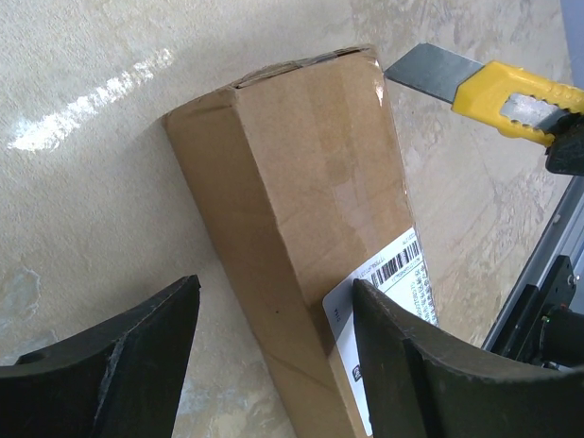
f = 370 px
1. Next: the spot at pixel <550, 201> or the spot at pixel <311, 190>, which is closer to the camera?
the spot at pixel <311, 190>
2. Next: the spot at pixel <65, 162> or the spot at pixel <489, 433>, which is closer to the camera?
the spot at pixel <489, 433>
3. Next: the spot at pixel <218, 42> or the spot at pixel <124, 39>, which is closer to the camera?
the spot at pixel <124, 39>
